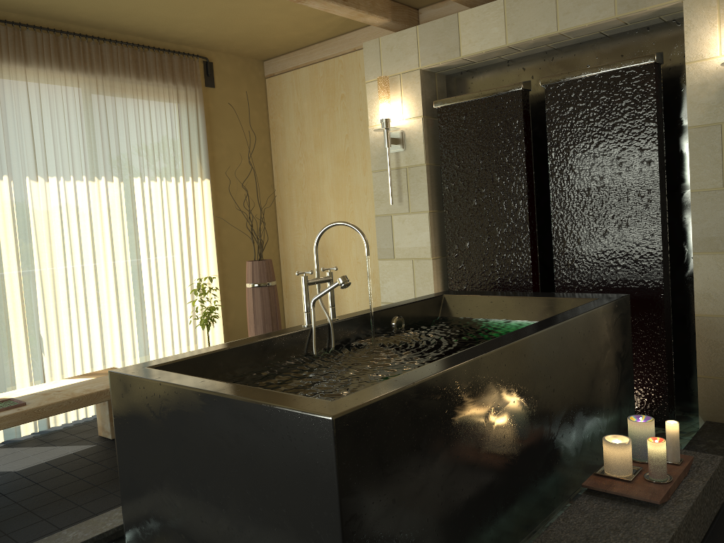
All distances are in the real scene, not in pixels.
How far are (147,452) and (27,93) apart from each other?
2.91m

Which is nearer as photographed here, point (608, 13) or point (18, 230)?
point (608, 13)

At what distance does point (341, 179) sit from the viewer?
16.5ft

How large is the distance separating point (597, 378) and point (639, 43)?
193 centimetres

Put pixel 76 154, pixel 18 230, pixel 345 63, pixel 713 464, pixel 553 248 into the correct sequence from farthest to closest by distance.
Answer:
pixel 345 63, pixel 76 154, pixel 18 230, pixel 553 248, pixel 713 464

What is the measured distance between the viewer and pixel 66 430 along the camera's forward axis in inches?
158

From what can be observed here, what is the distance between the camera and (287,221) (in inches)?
216

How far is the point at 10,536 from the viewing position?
261cm

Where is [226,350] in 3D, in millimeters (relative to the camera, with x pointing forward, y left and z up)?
(2430, 525, -343)

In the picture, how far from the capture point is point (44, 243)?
403 cm

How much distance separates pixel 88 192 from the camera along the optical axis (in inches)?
167

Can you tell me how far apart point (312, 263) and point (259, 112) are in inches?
54.9

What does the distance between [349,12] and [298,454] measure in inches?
123

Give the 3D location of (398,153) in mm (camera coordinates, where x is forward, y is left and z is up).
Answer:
(4227, -245, 734)

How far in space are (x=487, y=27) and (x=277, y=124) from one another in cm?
228

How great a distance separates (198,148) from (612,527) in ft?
13.1

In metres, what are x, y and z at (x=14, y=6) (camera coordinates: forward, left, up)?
(3.82, 2.12, 1.56)

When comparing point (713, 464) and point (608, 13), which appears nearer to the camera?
point (713, 464)

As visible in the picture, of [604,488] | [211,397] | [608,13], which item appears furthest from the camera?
[608,13]

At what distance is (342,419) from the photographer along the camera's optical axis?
1493mm

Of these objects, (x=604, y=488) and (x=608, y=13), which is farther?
(x=608, y=13)

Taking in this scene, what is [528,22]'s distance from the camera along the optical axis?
355 cm

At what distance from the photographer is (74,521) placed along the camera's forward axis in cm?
271
